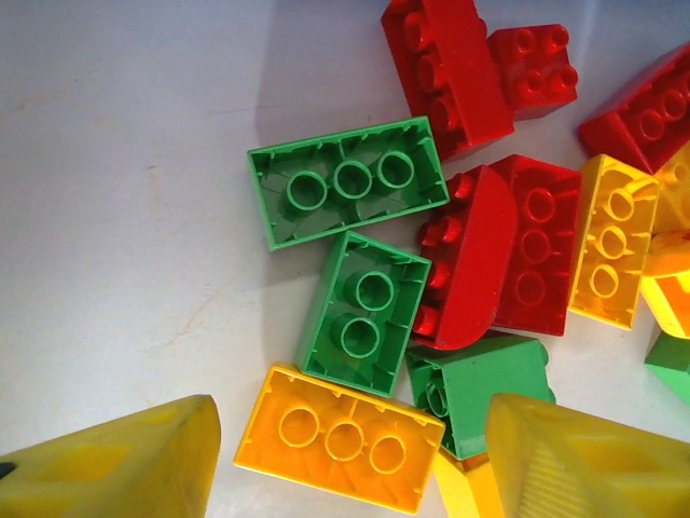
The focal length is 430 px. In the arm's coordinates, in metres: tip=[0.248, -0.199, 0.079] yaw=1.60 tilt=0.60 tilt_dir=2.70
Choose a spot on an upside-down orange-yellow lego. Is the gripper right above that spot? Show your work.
Upside-down orange-yellow lego: at (340, 437)
Spot straight below the gripper: (314, 380)
Offset right in the image ≈ 0.009 m
Offset up in the image ≈ -0.019 m
Image right, in the arm's axes = (cos(yaw), sin(yaw)) = (cos(1.60), sin(1.60)) = (-0.029, 1.000)
Image up, in the arm's axes = (-sin(yaw), cos(yaw)) = (-1.000, -0.029)
Move = offset right × image right + offset up × image up = 0.009 × (-0.029, 1.000) + (-0.019) × (-1.000, -0.029) = (0.019, 0.010) m
Target = tip + move = (0.248, -0.199) + (0.019, 0.010) = (0.267, -0.189) m
Length of the move = √(0.019² + 0.010²) = 0.021 m
Lined up (within 0.02 m)? 0.021 ≥ 0.02, so no
